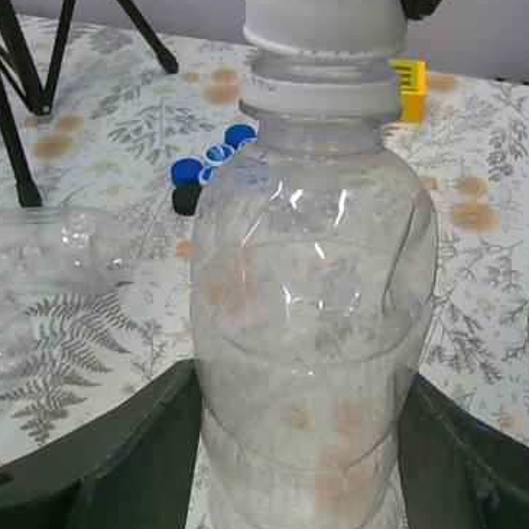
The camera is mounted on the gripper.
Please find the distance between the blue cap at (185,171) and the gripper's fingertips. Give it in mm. 397 millimeters
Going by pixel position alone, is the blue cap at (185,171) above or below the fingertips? above
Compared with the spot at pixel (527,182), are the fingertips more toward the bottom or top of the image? bottom
